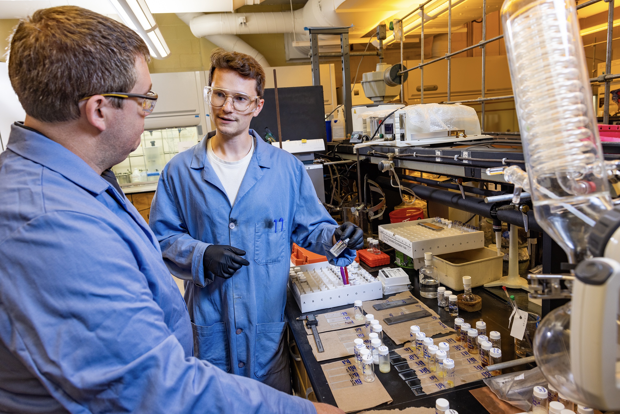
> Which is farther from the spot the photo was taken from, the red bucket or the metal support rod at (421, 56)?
The metal support rod
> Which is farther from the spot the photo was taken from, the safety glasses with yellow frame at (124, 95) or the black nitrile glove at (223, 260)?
The black nitrile glove
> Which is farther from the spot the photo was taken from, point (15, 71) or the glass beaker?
The glass beaker
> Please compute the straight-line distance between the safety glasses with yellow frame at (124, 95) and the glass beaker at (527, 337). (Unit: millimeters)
Approximately 1084 mm
